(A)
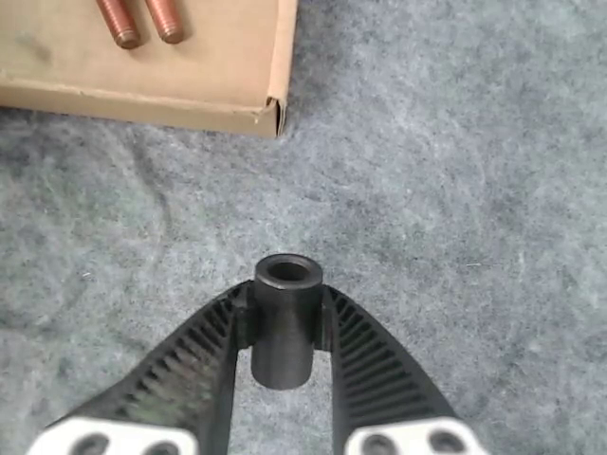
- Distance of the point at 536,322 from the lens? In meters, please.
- 0.169 m.
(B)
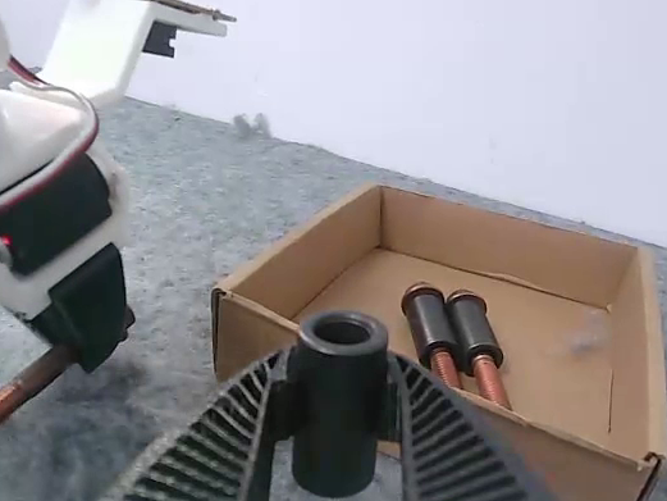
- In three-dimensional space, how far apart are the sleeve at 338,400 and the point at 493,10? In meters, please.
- 0.368 m.
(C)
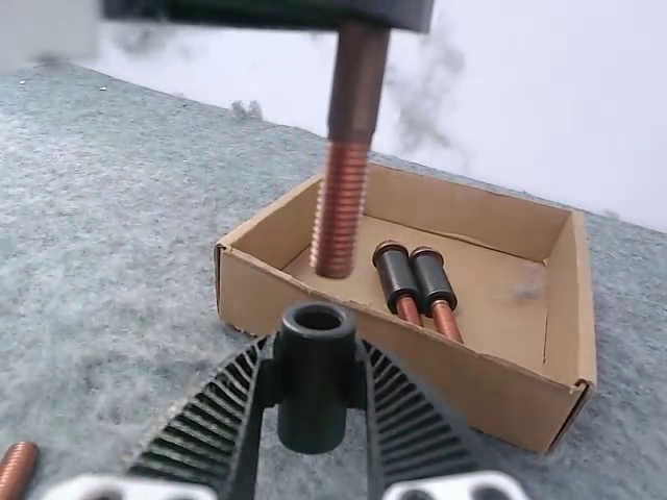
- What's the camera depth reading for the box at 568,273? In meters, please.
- 0.239 m.
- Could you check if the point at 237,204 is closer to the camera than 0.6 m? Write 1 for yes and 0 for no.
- 1
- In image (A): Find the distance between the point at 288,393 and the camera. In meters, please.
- 0.163 m.
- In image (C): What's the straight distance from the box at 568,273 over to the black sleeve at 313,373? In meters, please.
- 0.175 m.
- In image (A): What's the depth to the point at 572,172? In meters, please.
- 0.175 m.
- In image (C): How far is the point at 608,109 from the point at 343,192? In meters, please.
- 0.353 m.
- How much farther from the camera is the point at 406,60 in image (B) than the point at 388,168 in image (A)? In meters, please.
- 0.276 m.
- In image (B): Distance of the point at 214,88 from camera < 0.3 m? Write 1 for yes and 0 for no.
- 0
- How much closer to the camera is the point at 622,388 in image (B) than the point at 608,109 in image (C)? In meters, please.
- 0.142 m.
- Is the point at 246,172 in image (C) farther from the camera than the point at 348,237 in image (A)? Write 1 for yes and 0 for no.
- 1
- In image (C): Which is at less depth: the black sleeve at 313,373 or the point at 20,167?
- The black sleeve at 313,373.
